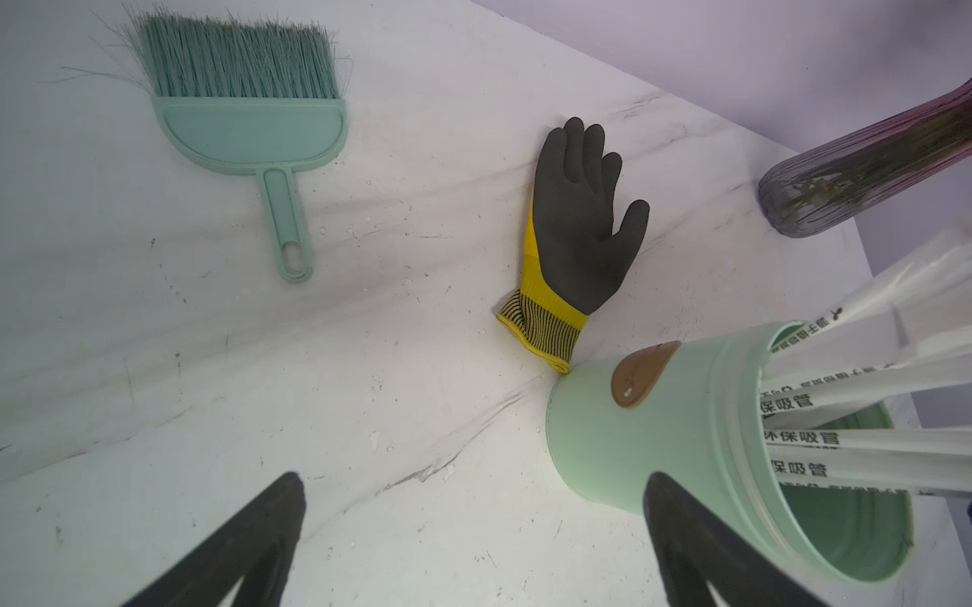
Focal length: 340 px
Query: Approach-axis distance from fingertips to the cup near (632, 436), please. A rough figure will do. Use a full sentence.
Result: The approach depth from the fingertips to the cup near (632, 436) is about 9 cm.
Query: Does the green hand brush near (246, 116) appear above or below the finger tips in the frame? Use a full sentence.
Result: The green hand brush near (246, 116) appears above the finger tips in the frame.
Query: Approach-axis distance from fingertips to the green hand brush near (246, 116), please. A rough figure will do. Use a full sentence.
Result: The approach depth from the fingertips to the green hand brush near (246, 116) is about 21 cm.
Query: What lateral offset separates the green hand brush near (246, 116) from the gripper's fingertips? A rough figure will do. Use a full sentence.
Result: The arm's lateral step to align the jaws with the green hand brush near (246, 116) is 16 cm to the left.
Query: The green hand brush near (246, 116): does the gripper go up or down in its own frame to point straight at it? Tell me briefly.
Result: Move the gripper up.
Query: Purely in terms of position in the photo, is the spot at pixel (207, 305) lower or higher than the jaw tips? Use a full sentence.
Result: In the photo, the spot at pixel (207, 305) appears higher than the jaw tips.
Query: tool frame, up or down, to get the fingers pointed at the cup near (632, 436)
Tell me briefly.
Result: Move down.
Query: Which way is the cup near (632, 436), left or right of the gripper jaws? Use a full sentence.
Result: The lateral correction needed for the cup near (632, 436) is to the right.
